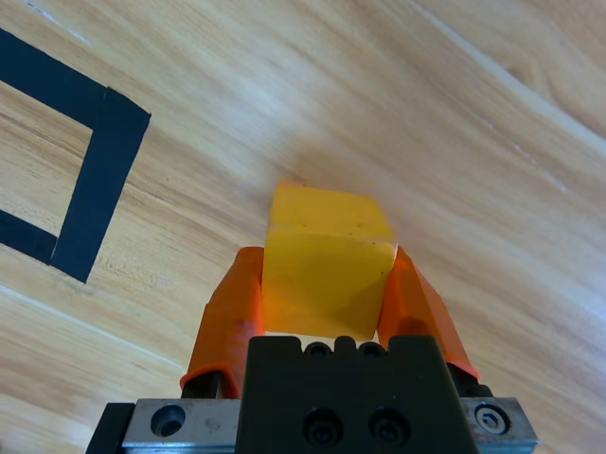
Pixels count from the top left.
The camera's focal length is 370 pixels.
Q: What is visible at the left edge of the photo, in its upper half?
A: It is part of an outline made of black tape on the wooden surface.
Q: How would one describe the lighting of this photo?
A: Bright, with soft shadows.
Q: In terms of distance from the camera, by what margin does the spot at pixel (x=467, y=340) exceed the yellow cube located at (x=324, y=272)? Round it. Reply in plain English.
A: By about 0.08 metres.
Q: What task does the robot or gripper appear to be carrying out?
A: It appears to be grasping a block, possibly to pick it up or place it elsewhere.
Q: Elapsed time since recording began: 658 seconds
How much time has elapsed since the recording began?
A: The elapsed time since the recording began is 658 seconds.
